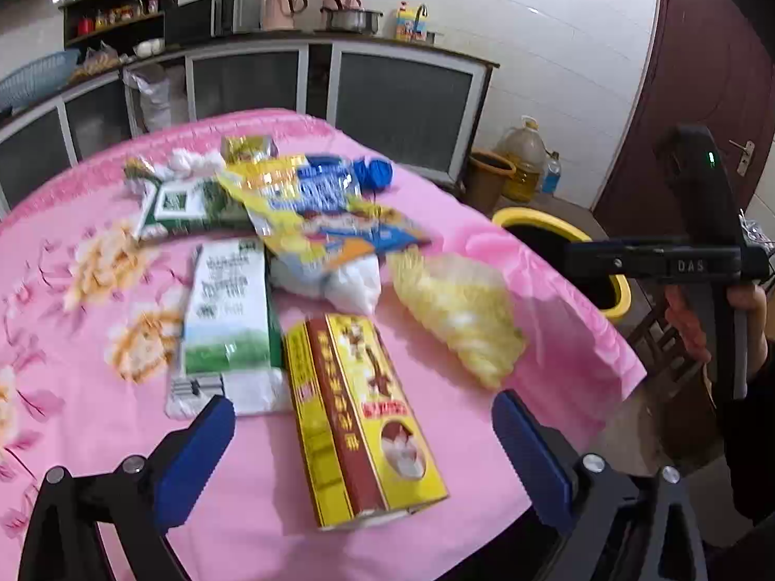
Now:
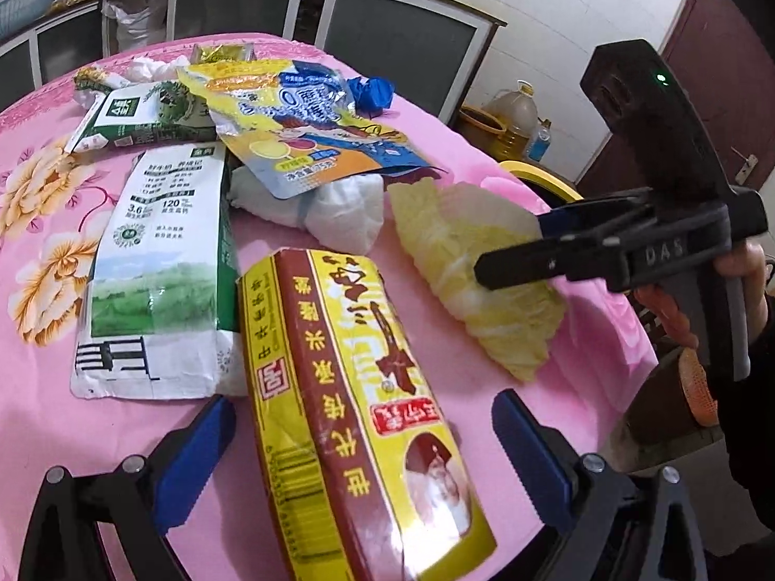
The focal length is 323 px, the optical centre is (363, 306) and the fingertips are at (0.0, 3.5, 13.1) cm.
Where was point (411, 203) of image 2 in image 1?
[404, 270]
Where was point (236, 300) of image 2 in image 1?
[282, 349]
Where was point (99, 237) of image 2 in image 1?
[180, 311]
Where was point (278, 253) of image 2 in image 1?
[307, 321]
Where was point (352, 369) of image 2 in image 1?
[352, 384]
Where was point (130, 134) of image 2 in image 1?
[186, 226]
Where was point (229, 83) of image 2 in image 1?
[258, 181]
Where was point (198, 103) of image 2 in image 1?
[236, 201]
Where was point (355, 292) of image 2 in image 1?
[356, 341]
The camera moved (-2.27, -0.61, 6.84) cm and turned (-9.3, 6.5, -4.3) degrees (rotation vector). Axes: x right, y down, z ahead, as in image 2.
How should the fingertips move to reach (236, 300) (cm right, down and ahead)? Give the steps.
Match in image 1: (282, 349)
Lens distortion: too large to triangulate
Estimated depth: about 11.5 cm
Right of the camera: about -4.7 cm
Down from the camera: about -0.2 cm
Offset = (right, down, depth) - fingertips = (-4.7, -0.2, 11.5) - (0.0, 3.5, 13.1) = (-4.7, -3.7, -1.6) cm
Is that point where the fingertips would close? no
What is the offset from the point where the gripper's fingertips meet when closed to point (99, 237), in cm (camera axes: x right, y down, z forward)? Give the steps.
Match in image 1: (180, 311)
Lens distortion: too large to triangulate
Estimated depth: about 13.2 cm
Right of the camera: about -14.7 cm
Down from the camera: about -3.8 cm
Offset = (right, down, depth) - fingertips = (-14.7, -3.8, 13.2) - (0.0, 3.5, 13.1) = (-14.7, -7.3, 0.1) cm
Is that point where the fingertips would close? no
